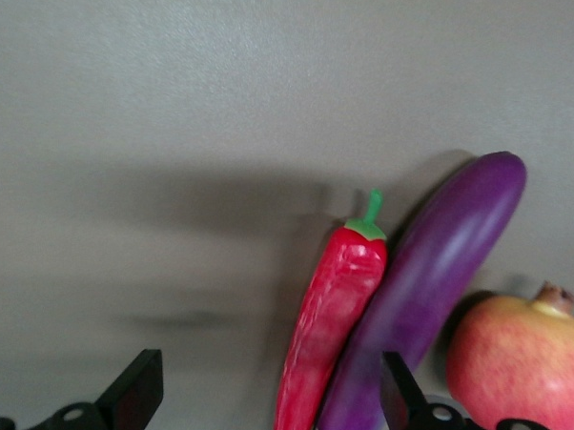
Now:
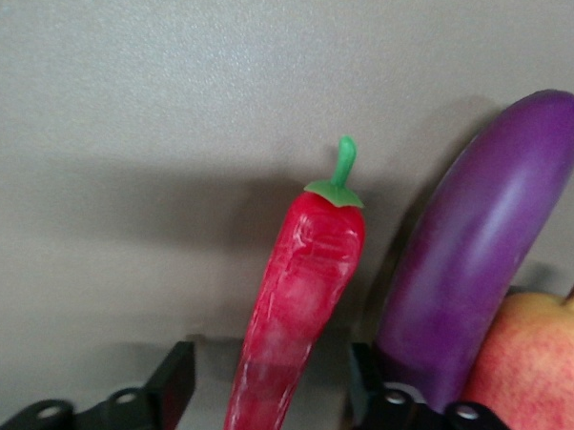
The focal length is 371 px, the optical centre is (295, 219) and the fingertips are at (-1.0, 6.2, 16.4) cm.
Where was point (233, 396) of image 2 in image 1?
[285, 375]
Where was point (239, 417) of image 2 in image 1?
[290, 392]
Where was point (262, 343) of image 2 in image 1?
[310, 336]
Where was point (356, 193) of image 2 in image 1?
[380, 228]
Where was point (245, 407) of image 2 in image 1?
[295, 385]
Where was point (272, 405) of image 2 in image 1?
[316, 382]
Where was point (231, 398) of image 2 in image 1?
[283, 376]
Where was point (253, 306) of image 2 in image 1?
[301, 307]
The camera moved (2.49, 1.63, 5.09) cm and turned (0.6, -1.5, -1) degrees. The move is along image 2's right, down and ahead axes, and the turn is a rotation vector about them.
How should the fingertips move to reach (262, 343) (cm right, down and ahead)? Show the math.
In image 1: (310, 336)
Lens distortion: small
With the camera's turn undone = (310, 336) rotated by (-0.6, 1.5, 1) degrees = (318, 341)
Disparity in x = 318 - 262 = 56 px
Pixels from centre = 318 - 295 = 23 px
Depth = (focal length × move right - pixels from centre × move ahead) / disparity = (371 × 2.49 - 23 × 5.09) / 56 = (923.79 - 117.07) / 56 = 806.72 / 56 = 14.4 cm
Right of the camera = (x - centre x) × depth / focal length = (262 - 295) × 14.4 / 371 = -1.3 cm
Down from the camera = (y - centre y) × depth / focal length = (343 - 219) × 14.4 / 371 = 4.8 cm
Offset = (right, down, depth) - fingertips = (-1.3, 4.8, 14.4) - (-1.0, 6.2, 16.4) = (-0.3, -1.4, -2.0) cm
Is that point where the fingertips would close? maybe
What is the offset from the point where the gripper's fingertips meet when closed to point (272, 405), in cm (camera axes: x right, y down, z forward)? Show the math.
In image 1: (316, 382)
Lens distortion: small
With the camera's turn undone = (316, 382) rotated by (-0.6, 1.5, 1) degrees = (323, 387)
Disparity in x = 323 - 272 = 51 px
Pixels from centre = 323 - 295 = 28 px
Depth = (focal length × move right - pixels from centre × move ahead) / disparity = (371 × 2.49 - 28 × 5.09) / 51 = (923.79 - 142.52) / 51 = 781.27 / 51 = 15.3 cm
Right of the camera = (x - centre x) × depth / focal length = (272 - 295) × 15.3 / 371 = -0.9 cm
Down from the camera = (y - centre y) × depth / focal length = (405 - 219) × 15.3 / 371 = 7.7 cm
Offset = (right, down, depth) - fingertips = (-0.9, 7.7, 15.3) - (-1.0, 6.2, 16.4) = (0.1, 1.5, -1.1) cm
Is that point where the fingertips would close? maybe
